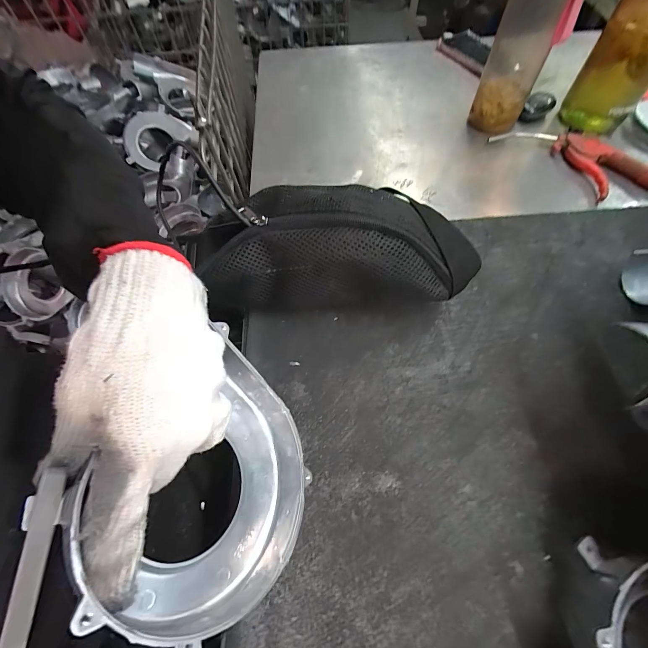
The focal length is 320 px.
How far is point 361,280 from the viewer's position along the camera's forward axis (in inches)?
11.53

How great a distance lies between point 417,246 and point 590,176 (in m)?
0.335

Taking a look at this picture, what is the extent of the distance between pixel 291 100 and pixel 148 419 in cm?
58.1

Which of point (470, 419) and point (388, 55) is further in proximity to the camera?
point (388, 55)

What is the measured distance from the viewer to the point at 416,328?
1.055 feet

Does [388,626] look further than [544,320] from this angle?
No

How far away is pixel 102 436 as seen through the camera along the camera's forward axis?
145mm

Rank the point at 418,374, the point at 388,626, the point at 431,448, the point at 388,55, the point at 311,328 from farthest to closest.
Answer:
the point at 388,55
the point at 311,328
the point at 418,374
the point at 431,448
the point at 388,626

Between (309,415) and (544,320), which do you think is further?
(544,320)

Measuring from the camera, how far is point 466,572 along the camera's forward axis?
0.752ft

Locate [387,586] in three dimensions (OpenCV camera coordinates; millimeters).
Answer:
(45, 188, 227)

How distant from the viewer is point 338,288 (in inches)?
11.84

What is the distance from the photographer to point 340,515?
0.816 feet

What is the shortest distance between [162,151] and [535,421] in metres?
0.971

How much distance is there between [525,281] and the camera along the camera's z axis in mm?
346

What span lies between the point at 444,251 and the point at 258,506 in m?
0.269

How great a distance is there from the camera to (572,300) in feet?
1.096

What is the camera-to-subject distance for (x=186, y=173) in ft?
2.622

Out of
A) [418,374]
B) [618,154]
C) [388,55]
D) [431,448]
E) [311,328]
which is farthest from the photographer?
[388,55]

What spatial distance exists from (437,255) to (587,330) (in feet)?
0.584

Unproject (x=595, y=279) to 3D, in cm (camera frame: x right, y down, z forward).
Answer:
(29.5, -4.8, 34.4)

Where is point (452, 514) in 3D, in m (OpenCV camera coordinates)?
(0.100, 0.148, 0.247)

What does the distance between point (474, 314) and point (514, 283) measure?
0.065 metres
